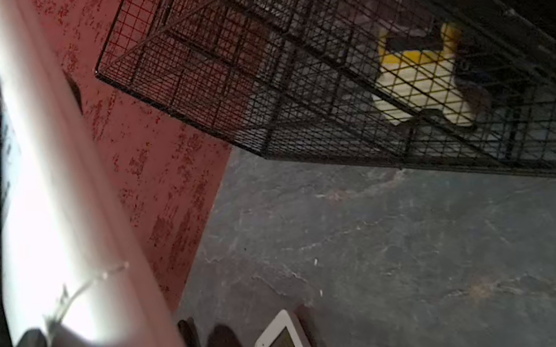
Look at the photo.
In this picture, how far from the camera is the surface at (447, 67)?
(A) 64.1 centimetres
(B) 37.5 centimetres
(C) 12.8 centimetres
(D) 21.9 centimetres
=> B
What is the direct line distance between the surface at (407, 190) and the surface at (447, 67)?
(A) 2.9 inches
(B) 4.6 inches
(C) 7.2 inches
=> B
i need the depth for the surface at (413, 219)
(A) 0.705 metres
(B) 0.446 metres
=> B
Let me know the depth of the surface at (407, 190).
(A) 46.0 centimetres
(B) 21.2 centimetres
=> A
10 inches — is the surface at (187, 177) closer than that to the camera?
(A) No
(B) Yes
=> A
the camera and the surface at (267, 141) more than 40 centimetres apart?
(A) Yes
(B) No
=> A
